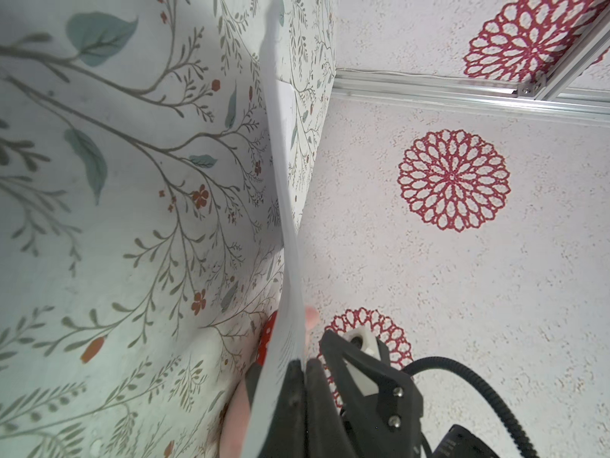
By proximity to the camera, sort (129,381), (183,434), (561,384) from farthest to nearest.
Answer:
1. (561,384)
2. (183,434)
3. (129,381)

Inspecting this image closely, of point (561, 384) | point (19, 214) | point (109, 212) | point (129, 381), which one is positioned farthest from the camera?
point (561, 384)

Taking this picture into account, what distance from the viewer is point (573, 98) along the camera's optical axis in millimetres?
468

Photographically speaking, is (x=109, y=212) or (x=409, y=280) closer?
(x=109, y=212)

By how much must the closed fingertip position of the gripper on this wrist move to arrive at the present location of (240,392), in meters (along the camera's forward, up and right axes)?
(0.187, -0.117, -0.070)

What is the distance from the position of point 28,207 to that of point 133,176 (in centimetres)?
4.0

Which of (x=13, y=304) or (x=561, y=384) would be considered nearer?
(x=13, y=304)

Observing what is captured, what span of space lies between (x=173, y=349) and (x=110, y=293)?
0.072m

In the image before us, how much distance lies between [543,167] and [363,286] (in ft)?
1.312

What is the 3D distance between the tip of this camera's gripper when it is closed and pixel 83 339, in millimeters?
95

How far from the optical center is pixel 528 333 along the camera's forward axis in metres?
0.417

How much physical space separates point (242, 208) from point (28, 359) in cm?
15.7

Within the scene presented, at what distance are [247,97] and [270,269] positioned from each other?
20.5 centimetres

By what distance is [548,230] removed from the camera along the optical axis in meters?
0.450

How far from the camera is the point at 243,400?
0.271m

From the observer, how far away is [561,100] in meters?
0.471

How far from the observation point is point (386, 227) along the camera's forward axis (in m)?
0.496

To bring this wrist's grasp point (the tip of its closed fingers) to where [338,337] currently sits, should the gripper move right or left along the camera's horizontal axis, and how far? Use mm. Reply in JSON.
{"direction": "right", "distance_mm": 23}

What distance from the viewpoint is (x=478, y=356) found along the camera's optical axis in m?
0.419

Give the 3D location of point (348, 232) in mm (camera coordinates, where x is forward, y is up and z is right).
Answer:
(505, -6, 84)

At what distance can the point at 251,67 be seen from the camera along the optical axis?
0.200 metres

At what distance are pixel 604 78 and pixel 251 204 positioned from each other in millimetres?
650

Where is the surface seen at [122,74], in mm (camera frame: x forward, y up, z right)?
(104, 59, -74)

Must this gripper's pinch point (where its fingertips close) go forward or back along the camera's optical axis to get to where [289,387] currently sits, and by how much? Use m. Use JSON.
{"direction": "back", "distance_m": 0.018}

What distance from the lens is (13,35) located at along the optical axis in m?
0.071

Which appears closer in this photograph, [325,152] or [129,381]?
[129,381]

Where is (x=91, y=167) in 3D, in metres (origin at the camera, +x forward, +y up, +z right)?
(0.099, 0.022, -0.082)
